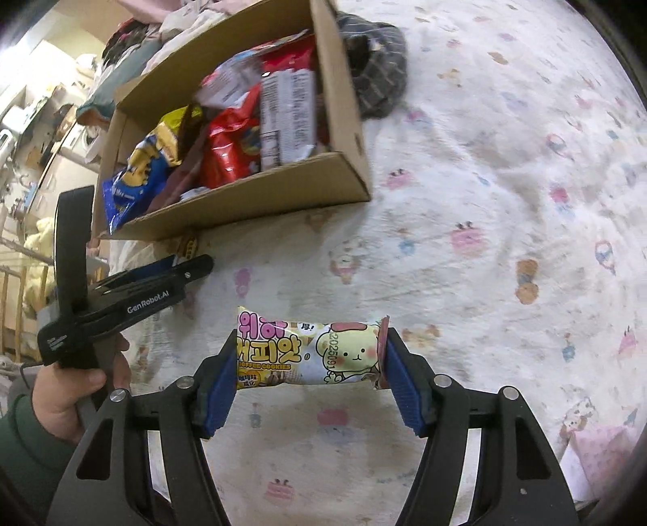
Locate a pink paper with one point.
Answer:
(599, 457)

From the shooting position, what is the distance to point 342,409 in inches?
5.44

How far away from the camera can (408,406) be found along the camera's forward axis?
2.86 inches

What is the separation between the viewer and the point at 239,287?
0.659ft

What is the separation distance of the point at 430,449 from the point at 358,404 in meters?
0.096

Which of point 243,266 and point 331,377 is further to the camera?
point 243,266

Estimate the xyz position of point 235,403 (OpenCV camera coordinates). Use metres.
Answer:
(-0.062, 0.105, 0.169)

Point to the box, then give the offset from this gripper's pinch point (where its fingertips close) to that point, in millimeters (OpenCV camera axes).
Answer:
(251, 202), offset (-43, -81, 31)

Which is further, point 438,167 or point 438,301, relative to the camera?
point 438,167

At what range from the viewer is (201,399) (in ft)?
0.220

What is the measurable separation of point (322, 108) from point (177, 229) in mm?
173

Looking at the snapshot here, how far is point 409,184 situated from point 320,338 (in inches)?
5.16

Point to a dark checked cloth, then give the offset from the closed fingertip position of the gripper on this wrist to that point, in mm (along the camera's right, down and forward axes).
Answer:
[380, 77], offset (57, -204, 35)

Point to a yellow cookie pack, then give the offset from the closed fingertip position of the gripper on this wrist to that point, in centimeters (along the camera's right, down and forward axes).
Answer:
(309, 352), offset (-0.3, -0.2, -2.9)

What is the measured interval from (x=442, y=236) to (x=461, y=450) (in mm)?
127

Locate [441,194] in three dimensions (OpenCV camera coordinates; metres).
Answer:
(0.088, -0.052, 0.151)

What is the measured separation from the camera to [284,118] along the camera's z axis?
0.129 m

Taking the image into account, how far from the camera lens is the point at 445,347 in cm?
12.4

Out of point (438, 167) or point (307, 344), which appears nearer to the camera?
point (307, 344)

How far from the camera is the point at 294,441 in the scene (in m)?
0.141

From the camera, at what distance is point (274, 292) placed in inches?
7.34
